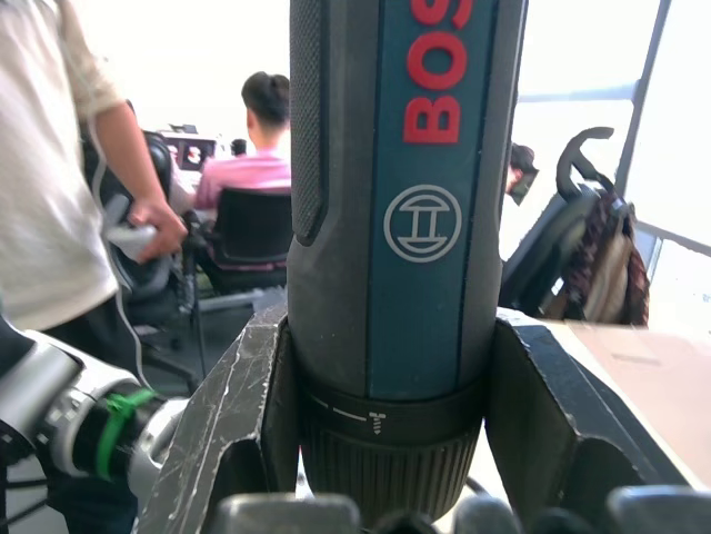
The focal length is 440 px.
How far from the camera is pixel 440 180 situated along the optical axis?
6.0 cm

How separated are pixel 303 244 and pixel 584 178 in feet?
3.343

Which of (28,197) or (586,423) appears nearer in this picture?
(586,423)

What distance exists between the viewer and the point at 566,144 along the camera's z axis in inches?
34.62

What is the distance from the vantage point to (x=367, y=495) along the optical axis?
0.079 m

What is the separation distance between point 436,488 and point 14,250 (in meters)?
0.732

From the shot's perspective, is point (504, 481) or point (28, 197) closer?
point (504, 481)

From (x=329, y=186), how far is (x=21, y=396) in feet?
0.935

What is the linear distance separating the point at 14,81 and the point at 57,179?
137mm

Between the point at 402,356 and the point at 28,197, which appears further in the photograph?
the point at 28,197

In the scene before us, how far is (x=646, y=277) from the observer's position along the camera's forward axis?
0.929 m

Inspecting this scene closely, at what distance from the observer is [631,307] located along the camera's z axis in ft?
3.079

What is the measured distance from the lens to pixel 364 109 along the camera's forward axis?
2.36 inches

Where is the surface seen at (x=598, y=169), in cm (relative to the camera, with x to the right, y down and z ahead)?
(52.4, -20.5, 93.0)

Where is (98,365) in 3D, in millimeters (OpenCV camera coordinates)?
(-172, 67, 286)

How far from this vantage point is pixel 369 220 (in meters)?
0.063

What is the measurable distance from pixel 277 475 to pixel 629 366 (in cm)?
60.6

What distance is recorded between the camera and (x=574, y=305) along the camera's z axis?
942mm

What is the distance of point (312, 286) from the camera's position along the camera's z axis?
7.0 cm

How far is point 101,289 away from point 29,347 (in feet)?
1.755

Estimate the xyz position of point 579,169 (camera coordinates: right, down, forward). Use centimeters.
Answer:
(47.5, -20.1, 91.5)
